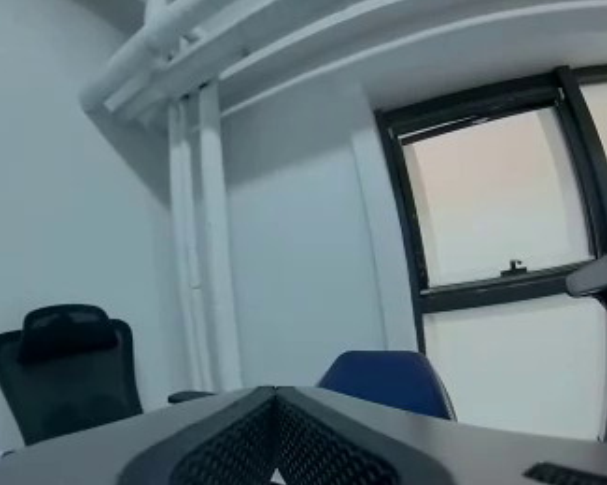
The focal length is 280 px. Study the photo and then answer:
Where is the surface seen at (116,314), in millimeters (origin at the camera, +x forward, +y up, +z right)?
(987, -297, -761)

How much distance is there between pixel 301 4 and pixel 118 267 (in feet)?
4.047

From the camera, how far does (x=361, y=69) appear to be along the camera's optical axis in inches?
41.16

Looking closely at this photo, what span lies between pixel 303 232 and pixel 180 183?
555 mm

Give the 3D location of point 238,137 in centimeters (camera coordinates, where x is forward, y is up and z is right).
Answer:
(126.1, 50.1, -30.0)

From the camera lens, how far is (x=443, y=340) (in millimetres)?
1160

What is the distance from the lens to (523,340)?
1023 mm

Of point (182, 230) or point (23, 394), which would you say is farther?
point (182, 230)

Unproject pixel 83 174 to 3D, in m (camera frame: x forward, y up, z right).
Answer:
(0.949, 0.293, -0.904)

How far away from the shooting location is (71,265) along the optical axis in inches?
33.59

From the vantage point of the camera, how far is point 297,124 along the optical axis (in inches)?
45.07

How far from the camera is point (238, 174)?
4.094 feet

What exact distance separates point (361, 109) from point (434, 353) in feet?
3.520

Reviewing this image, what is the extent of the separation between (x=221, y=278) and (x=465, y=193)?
108.7cm

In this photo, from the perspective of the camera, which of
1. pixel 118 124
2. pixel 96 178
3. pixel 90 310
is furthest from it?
pixel 118 124

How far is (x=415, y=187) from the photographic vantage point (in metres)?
1.249

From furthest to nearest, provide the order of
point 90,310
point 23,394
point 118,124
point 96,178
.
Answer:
1. point 118,124
2. point 96,178
3. point 90,310
4. point 23,394

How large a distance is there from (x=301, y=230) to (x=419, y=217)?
543mm

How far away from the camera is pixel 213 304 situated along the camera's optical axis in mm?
981

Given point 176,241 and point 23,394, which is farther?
point 176,241

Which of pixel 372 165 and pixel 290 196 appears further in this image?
pixel 290 196

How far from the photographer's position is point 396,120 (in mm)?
1247

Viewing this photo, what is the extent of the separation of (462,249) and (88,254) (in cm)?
155.3
